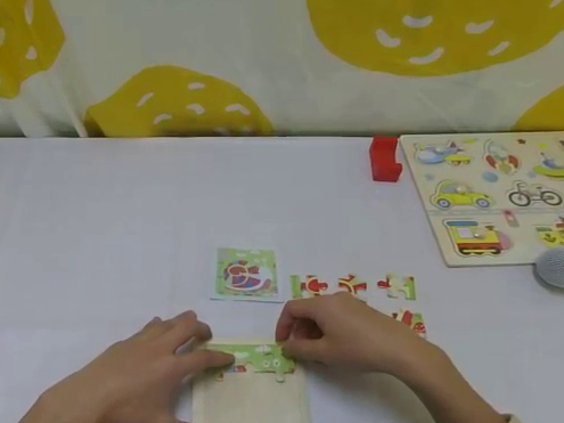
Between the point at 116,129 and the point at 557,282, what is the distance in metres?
0.56

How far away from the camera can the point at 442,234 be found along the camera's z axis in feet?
2.14

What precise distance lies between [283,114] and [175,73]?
159mm

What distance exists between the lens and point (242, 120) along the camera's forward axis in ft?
2.41

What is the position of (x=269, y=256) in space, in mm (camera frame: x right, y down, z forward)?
(-16, 56, 611)

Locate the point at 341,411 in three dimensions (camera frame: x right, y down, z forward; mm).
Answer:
(54, 208, 517)

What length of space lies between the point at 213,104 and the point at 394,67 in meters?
0.23

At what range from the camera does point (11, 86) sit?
61.9cm

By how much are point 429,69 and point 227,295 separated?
39.2cm

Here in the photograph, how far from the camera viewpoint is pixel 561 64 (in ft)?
2.27

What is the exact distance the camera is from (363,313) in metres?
0.47

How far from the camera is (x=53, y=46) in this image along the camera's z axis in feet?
1.90

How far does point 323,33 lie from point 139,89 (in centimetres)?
23.9

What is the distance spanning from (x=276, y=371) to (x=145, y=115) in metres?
0.40

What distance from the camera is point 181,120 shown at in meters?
0.72

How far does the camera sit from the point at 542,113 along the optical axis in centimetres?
76.9

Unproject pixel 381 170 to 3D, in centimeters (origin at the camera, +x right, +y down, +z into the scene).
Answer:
(12.3, -5.8, 70.5)

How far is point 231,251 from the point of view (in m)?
0.61
